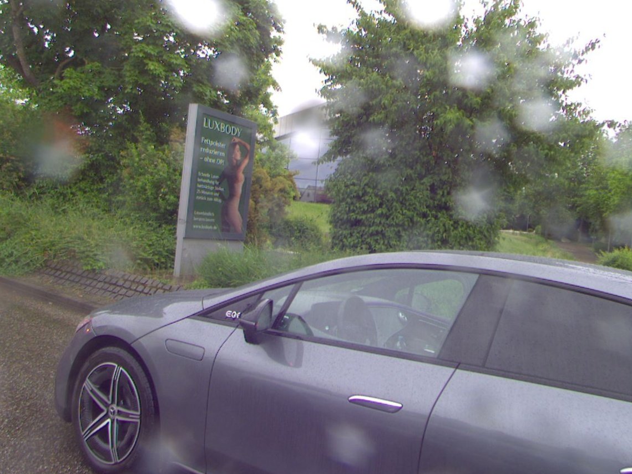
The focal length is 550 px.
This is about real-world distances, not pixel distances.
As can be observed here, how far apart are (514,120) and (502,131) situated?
0.74 feet

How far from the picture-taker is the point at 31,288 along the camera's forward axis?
8031 millimetres

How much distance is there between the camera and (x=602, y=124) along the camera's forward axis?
705cm

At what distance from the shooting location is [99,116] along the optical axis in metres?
11.3

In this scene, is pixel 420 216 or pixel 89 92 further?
pixel 89 92

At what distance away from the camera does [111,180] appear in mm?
11092

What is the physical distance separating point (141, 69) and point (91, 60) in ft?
7.93

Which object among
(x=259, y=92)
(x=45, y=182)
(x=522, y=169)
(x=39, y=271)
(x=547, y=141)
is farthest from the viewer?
(x=259, y=92)

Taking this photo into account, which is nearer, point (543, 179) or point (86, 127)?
point (543, 179)

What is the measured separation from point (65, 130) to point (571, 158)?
9432 millimetres

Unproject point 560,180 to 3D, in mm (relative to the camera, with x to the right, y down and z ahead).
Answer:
(3426, -767, 7558)

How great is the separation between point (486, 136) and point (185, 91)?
22.4ft

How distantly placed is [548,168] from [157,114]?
7791 millimetres

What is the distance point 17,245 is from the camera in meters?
9.14

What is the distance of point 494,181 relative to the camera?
25.3 feet

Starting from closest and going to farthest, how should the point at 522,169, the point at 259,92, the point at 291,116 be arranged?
the point at 522,169, the point at 259,92, the point at 291,116

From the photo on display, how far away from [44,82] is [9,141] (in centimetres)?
205

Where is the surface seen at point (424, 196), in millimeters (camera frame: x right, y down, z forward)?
(1446, -521, 7210)

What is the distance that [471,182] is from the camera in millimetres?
7741

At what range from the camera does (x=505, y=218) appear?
8.07 metres

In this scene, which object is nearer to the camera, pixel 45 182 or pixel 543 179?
pixel 543 179

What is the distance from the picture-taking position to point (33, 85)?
39.6ft

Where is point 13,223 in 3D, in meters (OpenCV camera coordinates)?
(-5.40, -0.24, 9.95)
